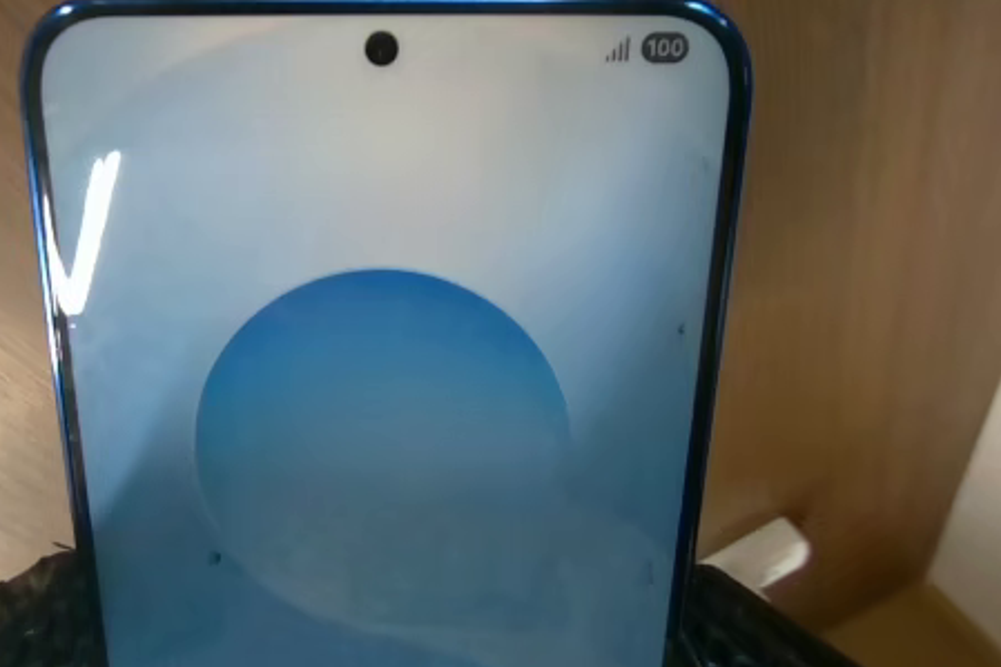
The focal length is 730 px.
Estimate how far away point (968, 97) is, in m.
0.331
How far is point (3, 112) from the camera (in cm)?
19.9
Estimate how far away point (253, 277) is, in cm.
8.0
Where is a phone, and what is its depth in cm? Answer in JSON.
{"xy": [386, 190], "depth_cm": 7.7}
